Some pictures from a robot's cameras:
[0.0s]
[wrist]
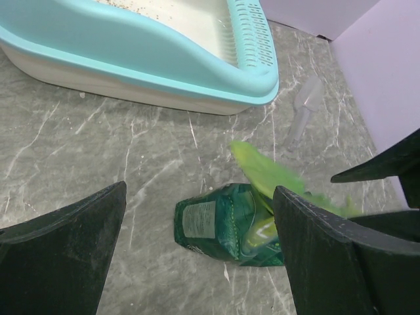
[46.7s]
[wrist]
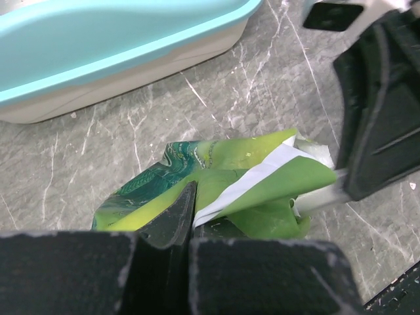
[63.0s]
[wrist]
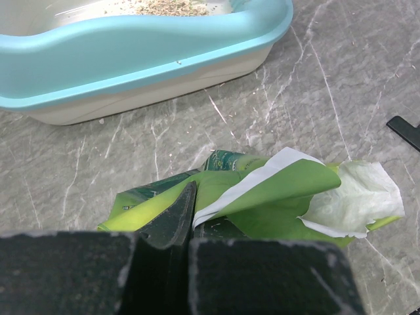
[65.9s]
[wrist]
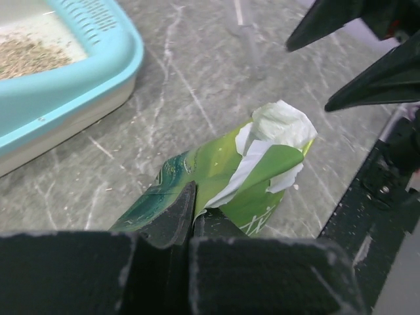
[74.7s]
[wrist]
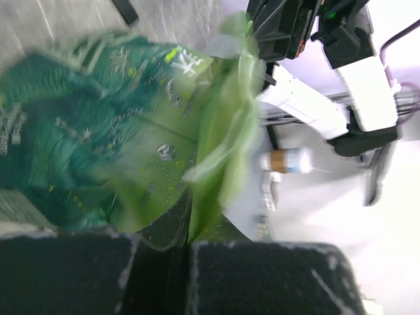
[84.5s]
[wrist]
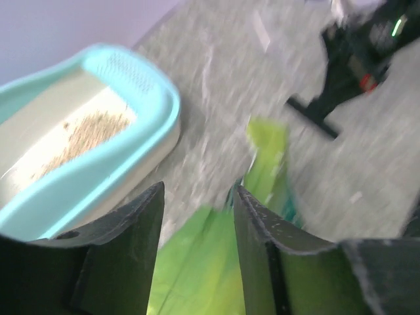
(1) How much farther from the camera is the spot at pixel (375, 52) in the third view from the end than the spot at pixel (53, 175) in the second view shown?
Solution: 23.9 cm
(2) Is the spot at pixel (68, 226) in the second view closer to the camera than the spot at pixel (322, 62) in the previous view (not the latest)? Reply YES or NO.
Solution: YES
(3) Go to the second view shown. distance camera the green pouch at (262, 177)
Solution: Around 11.3 cm
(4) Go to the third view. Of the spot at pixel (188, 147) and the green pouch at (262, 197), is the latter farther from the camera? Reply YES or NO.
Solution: NO
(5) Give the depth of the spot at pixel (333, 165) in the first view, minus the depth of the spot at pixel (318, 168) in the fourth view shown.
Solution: 17.4 cm
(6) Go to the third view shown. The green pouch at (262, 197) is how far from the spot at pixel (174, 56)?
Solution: Around 28.5 cm
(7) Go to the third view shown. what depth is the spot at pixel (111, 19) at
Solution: Around 28.9 cm
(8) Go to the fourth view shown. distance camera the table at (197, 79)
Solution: Around 50.6 cm
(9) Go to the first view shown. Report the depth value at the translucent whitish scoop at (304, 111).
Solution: Around 65.9 cm
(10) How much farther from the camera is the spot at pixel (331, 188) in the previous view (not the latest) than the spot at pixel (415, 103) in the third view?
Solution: 65.7 cm
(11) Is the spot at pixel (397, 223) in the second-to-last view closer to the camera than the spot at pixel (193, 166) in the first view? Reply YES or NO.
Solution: NO
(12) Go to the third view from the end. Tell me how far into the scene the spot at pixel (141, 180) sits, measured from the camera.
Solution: Around 41.1 cm
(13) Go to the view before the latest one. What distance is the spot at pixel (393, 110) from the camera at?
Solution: Around 44.1 cm
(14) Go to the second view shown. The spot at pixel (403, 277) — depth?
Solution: Around 31.4 cm
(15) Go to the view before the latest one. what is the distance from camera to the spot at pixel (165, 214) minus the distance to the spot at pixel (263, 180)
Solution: Around -77.1 cm
